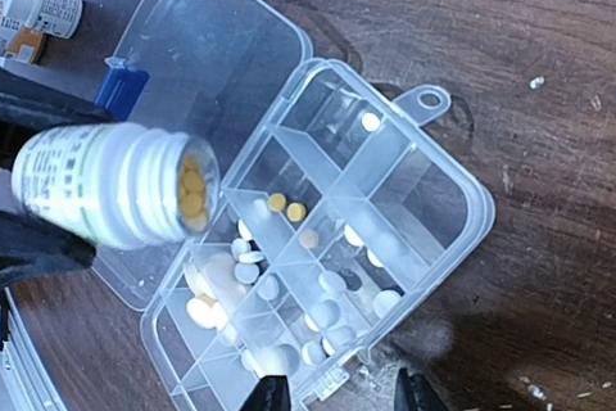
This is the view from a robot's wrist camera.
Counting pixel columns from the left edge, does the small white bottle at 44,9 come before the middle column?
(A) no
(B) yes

B

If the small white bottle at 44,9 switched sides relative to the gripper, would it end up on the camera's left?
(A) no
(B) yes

A

